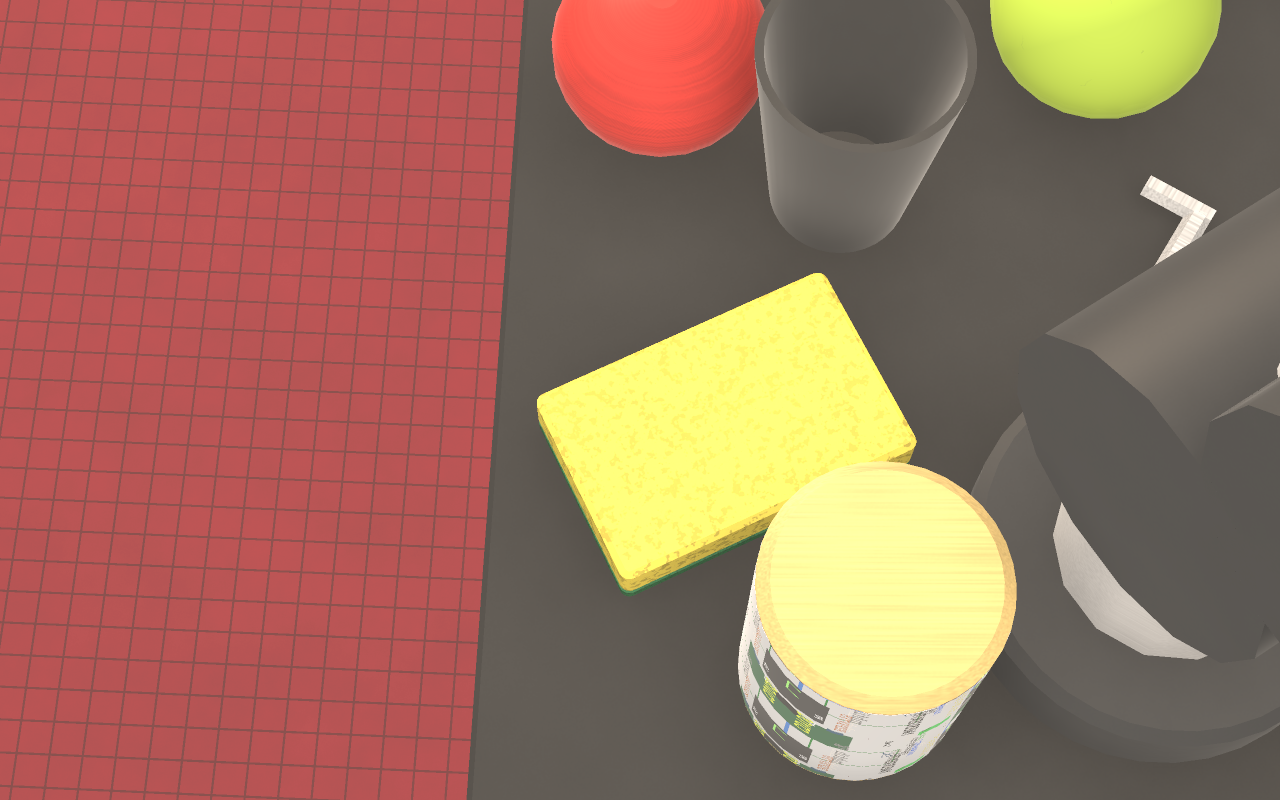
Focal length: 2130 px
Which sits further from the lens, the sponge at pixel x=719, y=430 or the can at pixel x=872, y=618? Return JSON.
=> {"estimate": "sponge"}
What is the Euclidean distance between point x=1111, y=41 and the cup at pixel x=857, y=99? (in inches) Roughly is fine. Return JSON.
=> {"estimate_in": 4}
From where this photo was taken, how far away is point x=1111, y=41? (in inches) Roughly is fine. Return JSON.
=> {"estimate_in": 28}
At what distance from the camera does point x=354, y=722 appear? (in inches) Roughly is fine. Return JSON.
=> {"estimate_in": 52}
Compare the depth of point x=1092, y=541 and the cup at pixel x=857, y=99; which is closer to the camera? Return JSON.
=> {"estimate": "point x=1092, y=541"}
